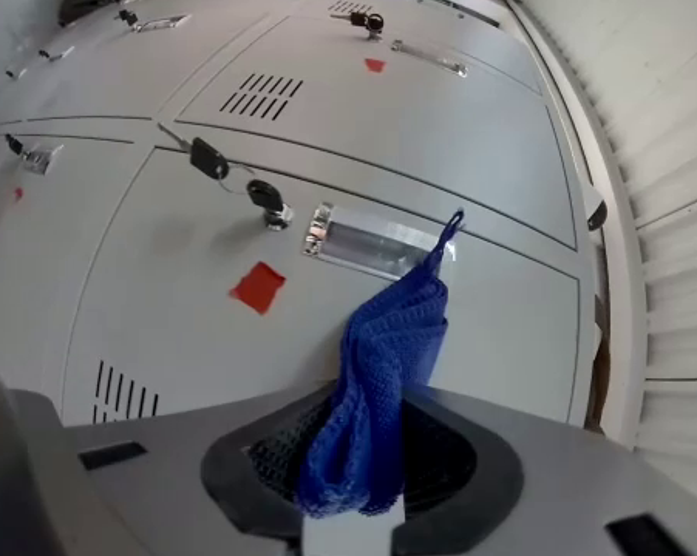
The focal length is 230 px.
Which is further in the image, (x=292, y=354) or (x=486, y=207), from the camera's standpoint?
(x=486, y=207)

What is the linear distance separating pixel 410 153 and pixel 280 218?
11.9 centimetres

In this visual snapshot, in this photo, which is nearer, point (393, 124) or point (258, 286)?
point (258, 286)

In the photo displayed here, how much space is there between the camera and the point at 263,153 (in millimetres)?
166

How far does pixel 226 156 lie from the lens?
0.163 meters

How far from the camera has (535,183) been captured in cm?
18.7

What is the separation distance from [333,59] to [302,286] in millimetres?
255

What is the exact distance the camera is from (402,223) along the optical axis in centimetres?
16.1

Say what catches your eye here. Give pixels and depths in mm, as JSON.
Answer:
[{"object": "cloth", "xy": [382, 365], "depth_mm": 100}]

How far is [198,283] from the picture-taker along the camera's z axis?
0.141m

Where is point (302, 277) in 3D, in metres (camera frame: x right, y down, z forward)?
(-0.029, 0.000, 0.147)

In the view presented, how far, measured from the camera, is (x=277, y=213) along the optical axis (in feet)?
0.495

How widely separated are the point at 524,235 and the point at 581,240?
0.094 m

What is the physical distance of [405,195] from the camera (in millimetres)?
167

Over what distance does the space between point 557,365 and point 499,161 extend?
197 millimetres

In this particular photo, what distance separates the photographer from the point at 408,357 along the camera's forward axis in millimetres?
110

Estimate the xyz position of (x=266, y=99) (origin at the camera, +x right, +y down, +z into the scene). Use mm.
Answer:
(-79, -163, 180)
